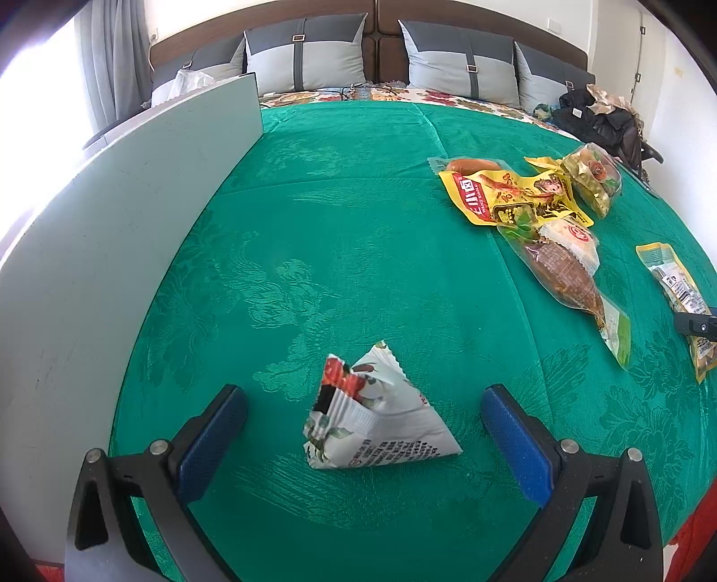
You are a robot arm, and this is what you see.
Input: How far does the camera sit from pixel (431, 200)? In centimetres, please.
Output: 20.1 cm.
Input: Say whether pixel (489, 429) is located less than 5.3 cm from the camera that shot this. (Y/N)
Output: N.
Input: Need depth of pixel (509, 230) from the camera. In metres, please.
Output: Roughly 0.168 m.
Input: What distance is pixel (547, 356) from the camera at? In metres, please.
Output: The depth is 0.120 m.
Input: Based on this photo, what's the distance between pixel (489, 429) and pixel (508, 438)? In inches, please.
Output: It's about 0.6 in.
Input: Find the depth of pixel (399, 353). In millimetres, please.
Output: Estimated at 125 mm.
